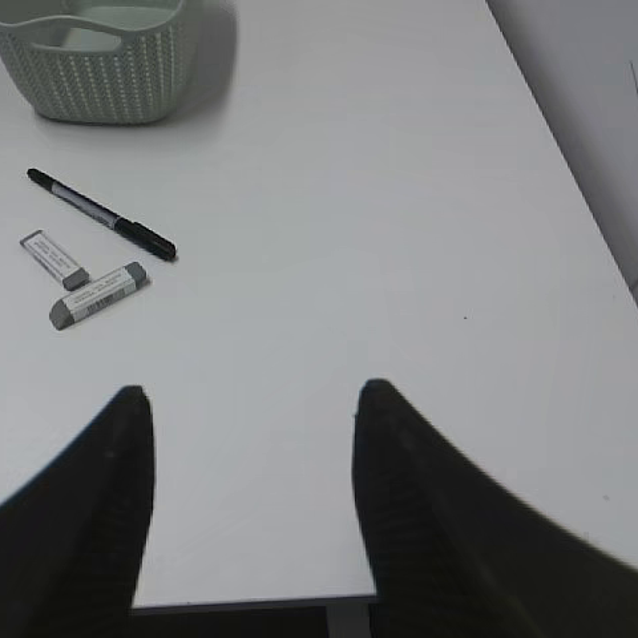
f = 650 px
The distance from the fingertips to the basket @ (89,60) is 41.4 cm.
Depth-wise, along the approach, the eraser @ (47,253) lies in front of the fingers by 30.8 cm.
